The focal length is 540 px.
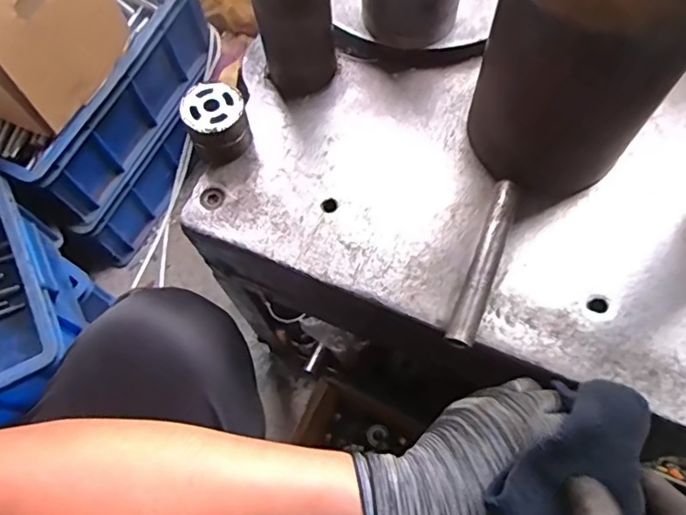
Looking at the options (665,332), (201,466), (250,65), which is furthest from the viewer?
(250,65)

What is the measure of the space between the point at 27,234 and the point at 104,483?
453mm

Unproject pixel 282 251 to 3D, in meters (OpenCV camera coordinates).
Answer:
(-0.050, -0.005, 0.445)

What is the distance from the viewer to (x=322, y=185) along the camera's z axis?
1.529 ft

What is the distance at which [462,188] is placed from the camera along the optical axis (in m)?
0.460

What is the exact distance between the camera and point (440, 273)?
43.3 cm

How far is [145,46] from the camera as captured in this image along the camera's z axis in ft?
2.484

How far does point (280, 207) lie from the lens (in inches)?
18.15

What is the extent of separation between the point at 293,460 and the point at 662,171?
379 millimetres

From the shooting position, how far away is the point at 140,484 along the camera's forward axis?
12.25 inches

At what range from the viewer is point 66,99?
0.677 meters

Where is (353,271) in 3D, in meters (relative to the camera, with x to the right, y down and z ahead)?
(0.008, 0.011, 0.437)

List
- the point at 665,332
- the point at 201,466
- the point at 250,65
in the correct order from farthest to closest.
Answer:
the point at 250,65 → the point at 665,332 → the point at 201,466

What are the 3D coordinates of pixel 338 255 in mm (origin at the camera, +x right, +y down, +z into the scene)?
(-4, -2, 441)

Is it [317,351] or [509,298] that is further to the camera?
[317,351]

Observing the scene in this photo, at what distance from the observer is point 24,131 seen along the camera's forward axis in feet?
2.253

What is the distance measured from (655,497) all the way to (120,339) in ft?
1.246

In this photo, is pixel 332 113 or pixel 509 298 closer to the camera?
pixel 509 298

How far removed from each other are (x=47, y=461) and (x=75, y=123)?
20.19 inches

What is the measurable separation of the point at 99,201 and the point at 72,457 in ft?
1.850

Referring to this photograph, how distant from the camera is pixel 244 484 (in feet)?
1.064

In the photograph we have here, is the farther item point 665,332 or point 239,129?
point 239,129

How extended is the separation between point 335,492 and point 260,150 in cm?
29.1
